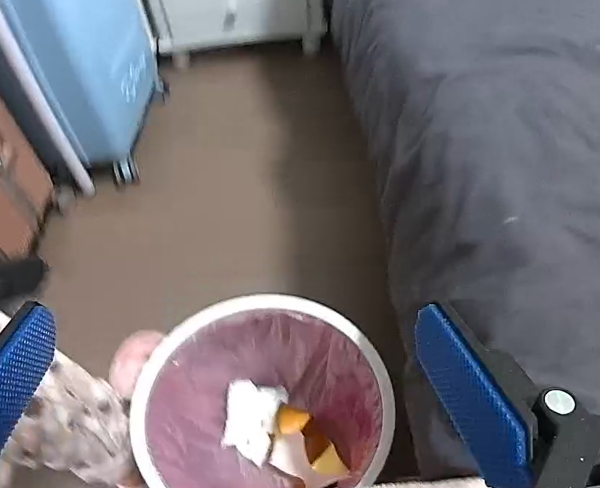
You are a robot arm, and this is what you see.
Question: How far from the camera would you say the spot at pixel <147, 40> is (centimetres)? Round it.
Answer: Looks like 100 cm.

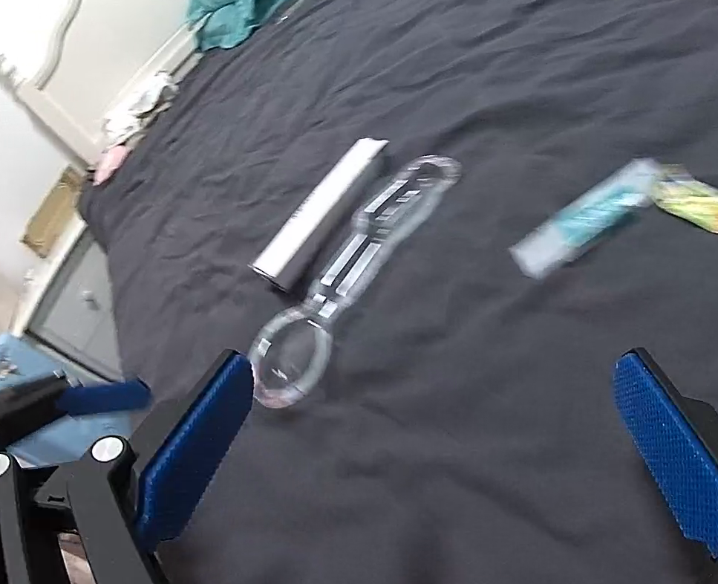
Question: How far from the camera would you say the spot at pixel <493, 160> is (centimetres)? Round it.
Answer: Looks like 25 cm.

